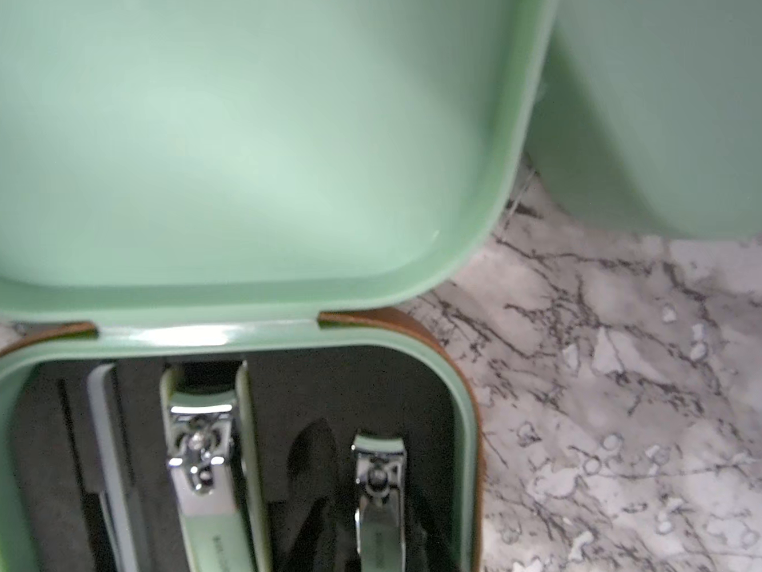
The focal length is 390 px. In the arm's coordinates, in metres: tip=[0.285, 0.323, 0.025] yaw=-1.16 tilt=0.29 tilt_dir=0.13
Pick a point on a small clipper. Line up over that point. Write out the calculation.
Small clipper: at (378, 544)
Going straight down, the gripper lands at: (376, 526)
Gap right in the picture ≈ 0.000 m
Gap up in the picture ≈ -0.004 m
Picture right, in the arm's axes = (cos(yaw), sin(yaw)) = (cos(-1.16), sin(-1.16)) = (0.399, -0.917)
Picture up, in the arm's axes = (-sin(yaw), cos(yaw)) = (0.917, 0.399)
Move = gap right · picture right + gap up · picture up = 0.000 · (0.399, -0.917) + (-0.004) · (0.917, 0.399) = (-0.004, -0.002) m
Target = tip + move = (0.285, 0.323) + (-0.004, -0.002) = (0.281, 0.321) m
Distance to move = √((-0.004)² + (-0.002)²) = 0.004 m
Lined up to begin with (within 0.02 m)? 0.004 < 0.02, so yes
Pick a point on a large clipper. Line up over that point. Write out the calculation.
Large clipper: at (212, 508)
Going straight down, the gripper lands at: (376, 526)
Gap right in the picture ≈ -0.039 m
Gap up in the picture ≈ 0.009 m
Picture right, in the arm's axes = (cos(yaw), sin(yaw)) = (cos(-1.16), sin(-1.16)) = (0.399, -0.917)
Picture up, in the arm's axes = (-sin(yaw), cos(yaw)) = (0.917, 0.399)
Move = gap right · picture right + gap up · picture up = -0.039 · (0.399, -0.917) + 0.009 · (0.917, 0.399) = (-0.007, 0.039) m
Target = tip + move = (0.285, 0.323) + (-0.007, 0.039) = (0.278, 0.362) m
Distance to move = √((-0.007)² + 0.039²) = 0.040 m
Lined up to begin with (within 0.02 m)? 0.040 ≥ 0.02, so no
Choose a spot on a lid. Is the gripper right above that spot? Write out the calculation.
Lid: at (194, 122)
Going straight down, the gripper lands at: (376, 526)
Gap right in the picture ≈ -0.029 m
Gap up in the picture ≈ 0.081 m
Picture right, in the arm's axes = (cos(yaw), sin(yaw)) = (cos(-1.16), sin(-1.16)) = (0.399, -0.917)
Picture up, in the arm's axes = (-sin(yaw), cos(yaw)) = (0.917, 0.399)
Move = gap right · picture right + gap up · picture up = -0.029 · (0.399, -0.917) + 0.081 · (0.917, 0.399) = (0.063, 0.059) m
Target = tip + move = (0.285, 0.323) + (0.063, 0.059) = (0.348, 0.382) m
Distance to move = √(0.063² + 0.059²) = 0.086 m
Lined up (within 0.02 m)? 0.086 ≥ 0.02, so no
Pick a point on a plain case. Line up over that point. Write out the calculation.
Plain case: at (728, 92)
Going straight down, the gripper lands at: (376, 526)
Gap right in the picture ≈ 0.060 m
Gap up in the picture ≈ 0.091 m
Picture right, in the arm's axes = (cos(yaw), sin(yaw)) = (cos(-1.16), sin(-1.16)) = (0.399, -0.917)
Picture up, in the arm's axes = (-sin(yaw), cos(yaw)) = (0.917, 0.399)
Move = gap right · picture right + gap up · picture up = 0.060 · (0.399, -0.917) + 0.091 · (0.917, 0.399) = (0.107, -0.019) m
Target = tip + move = (0.285, 0.323) + (0.107, -0.019) = (0.392, 0.304) m
Distance to move = √(0.107² + (-0.019)²) = 0.109 m
Lined up to begin with (within 0.02 m)? 0.109 ≥ 0.02, so no
